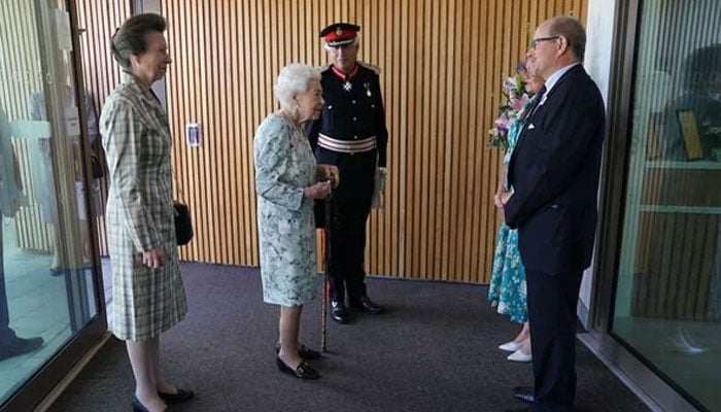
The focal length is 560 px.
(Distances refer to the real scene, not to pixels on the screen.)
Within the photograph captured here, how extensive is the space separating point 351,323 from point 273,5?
2.49 metres

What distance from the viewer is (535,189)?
2.27m

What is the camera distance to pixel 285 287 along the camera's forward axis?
2.82 metres

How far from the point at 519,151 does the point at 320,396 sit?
5.03 feet

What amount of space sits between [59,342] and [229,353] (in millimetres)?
901

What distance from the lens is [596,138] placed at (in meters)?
2.24

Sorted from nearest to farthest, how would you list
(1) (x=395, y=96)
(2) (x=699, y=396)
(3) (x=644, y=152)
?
(2) (x=699, y=396) < (3) (x=644, y=152) < (1) (x=395, y=96)

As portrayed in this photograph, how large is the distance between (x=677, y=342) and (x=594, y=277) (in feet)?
2.14

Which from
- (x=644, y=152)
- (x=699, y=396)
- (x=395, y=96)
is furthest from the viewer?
(x=395, y=96)

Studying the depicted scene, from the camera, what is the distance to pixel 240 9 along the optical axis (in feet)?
14.4

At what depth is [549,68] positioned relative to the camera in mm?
2357

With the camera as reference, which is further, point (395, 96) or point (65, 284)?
point (395, 96)

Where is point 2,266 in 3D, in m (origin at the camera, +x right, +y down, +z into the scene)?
(-1.74, 0.29, 2.73)

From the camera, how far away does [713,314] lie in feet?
8.37

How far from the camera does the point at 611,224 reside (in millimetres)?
3189

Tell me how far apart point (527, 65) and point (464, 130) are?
1.31 meters

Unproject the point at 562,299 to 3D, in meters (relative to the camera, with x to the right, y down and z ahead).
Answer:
(0.86, 0.40, 2.39)

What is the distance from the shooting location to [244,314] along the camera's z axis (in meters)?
3.83

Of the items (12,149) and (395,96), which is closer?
(12,149)

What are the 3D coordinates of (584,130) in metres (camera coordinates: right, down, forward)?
(0.87, -0.29, 2.18)

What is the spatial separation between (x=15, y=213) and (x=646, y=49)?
11.0 ft

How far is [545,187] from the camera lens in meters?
2.25
